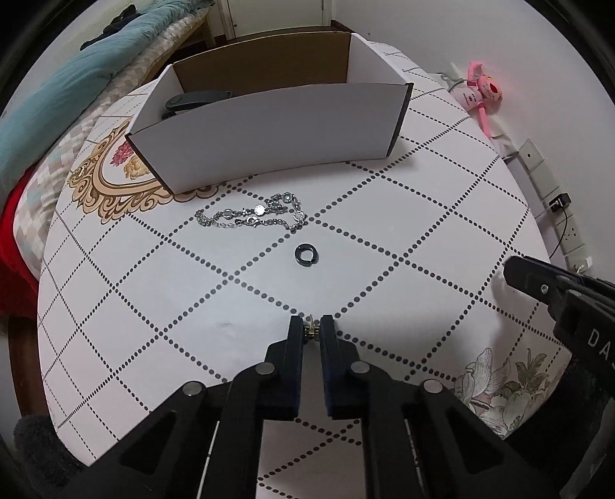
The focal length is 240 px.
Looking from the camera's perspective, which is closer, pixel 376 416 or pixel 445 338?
pixel 376 416

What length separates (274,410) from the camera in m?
0.064

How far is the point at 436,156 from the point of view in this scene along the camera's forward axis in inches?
6.73

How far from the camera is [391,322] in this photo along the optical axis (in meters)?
0.129

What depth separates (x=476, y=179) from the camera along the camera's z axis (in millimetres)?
163

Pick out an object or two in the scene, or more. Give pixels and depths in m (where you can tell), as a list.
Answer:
- dark ring (307, 254)
- silver chain bracelet (253, 215)
- small gold earring (311, 331): 0.126 m
- round table (442, 199): 0.156 m
- teal blanket (69, 85)
- white cardboard box (270, 126): 0.124 m

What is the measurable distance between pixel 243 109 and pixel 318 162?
71mm

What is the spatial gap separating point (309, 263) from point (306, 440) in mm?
107

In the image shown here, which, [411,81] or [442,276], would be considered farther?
[442,276]

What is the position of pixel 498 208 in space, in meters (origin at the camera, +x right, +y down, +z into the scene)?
(0.165, -0.045, 0.153)

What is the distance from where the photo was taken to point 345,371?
8.0 cm

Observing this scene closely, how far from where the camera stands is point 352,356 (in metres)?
0.089

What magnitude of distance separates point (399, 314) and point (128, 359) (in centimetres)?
18.7

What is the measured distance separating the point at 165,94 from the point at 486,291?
0.961 ft

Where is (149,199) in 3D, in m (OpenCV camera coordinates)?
(-0.137, -0.053, 0.163)

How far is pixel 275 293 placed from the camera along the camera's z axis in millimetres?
136

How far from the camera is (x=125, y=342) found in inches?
4.90
